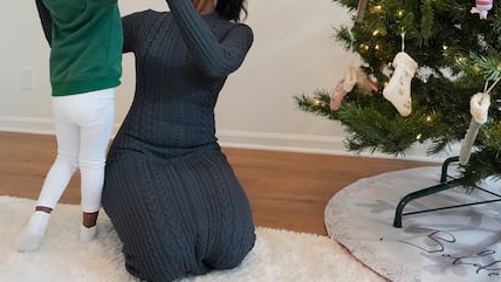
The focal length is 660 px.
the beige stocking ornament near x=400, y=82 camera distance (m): 1.782
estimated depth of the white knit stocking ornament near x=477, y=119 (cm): 162.1
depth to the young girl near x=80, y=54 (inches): 66.9
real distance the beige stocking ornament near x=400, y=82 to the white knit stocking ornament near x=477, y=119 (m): 0.243
